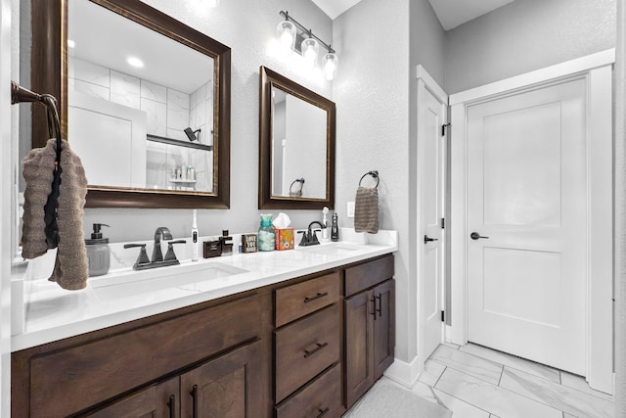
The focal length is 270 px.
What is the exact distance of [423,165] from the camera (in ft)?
6.35

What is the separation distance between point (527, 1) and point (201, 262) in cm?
294

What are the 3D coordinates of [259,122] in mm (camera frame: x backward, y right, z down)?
(-1670, -333, -538)

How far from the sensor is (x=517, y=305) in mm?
2100

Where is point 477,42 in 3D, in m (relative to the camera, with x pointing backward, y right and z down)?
(-2.28, 1.40, -1.42)

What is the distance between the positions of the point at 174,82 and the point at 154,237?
2.50 ft

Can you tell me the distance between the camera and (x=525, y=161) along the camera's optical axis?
207cm

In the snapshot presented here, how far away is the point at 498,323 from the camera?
7.11 feet

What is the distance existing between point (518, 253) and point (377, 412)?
5.26 feet

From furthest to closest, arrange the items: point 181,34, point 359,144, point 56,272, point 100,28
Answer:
1. point 359,144
2. point 181,34
3. point 100,28
4. point 56,272

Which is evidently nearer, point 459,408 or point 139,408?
point 139,408

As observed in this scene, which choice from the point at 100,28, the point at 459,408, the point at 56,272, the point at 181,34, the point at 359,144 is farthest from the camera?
the point at 359,144

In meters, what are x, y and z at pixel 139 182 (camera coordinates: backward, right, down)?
(-1.20, -0.78, -0.12)

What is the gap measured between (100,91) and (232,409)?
133 centimetres

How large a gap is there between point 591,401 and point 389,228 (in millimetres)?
1560

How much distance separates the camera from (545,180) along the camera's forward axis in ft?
6.51

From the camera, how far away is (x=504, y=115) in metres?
2.16

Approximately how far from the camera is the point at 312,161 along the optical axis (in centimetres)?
205

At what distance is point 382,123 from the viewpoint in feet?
6.34

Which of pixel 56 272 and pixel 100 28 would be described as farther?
pixel 100 28

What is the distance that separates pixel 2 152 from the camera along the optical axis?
1.26 ft

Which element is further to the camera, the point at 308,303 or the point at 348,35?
the point at 348,35

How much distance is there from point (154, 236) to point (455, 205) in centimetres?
227
